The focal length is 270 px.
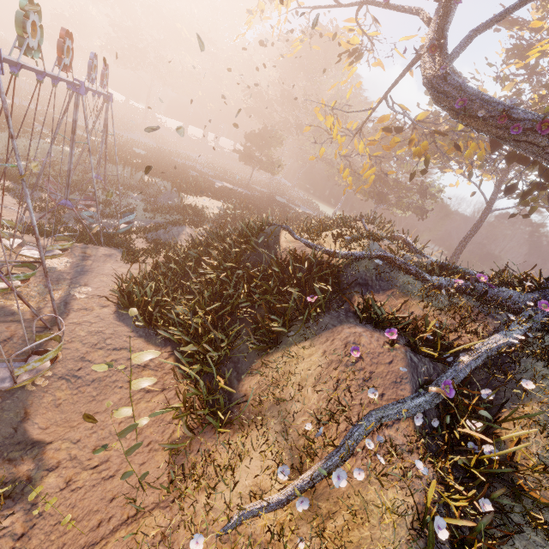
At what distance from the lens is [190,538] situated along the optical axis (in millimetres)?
4188

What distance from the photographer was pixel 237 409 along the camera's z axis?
6.90 metres

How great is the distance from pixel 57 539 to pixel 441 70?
49.4 feet

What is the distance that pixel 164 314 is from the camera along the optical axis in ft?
31.4

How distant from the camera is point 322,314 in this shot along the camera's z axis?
8336mm

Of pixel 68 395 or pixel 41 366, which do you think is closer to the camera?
pixel 41 366

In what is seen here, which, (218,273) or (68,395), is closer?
(68,395)

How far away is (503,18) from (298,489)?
48.7 ft

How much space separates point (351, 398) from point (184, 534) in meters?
3.75

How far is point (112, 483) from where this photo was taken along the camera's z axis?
5.18 metres

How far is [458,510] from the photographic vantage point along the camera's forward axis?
4668mm

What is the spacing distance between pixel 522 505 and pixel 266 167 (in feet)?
127

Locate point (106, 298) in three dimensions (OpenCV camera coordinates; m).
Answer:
(-5.64, 0.82, 9.23)

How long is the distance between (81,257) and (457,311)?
572 inches

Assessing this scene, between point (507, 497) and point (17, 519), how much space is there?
871cm

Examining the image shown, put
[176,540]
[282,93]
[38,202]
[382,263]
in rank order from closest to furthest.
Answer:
[176,540], [382,263], [38,202], [282,93]

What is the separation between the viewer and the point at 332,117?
18891 millimetres

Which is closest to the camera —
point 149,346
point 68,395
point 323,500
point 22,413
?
point 323,500

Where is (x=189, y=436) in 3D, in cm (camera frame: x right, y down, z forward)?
(-192, 364, 617)

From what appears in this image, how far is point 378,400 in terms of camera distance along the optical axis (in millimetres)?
6148

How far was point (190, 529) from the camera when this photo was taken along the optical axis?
13.7 ft

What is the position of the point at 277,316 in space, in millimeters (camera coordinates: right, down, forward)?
(88, 1214, 8008)

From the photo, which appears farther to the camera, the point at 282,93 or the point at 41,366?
the point at 282,93
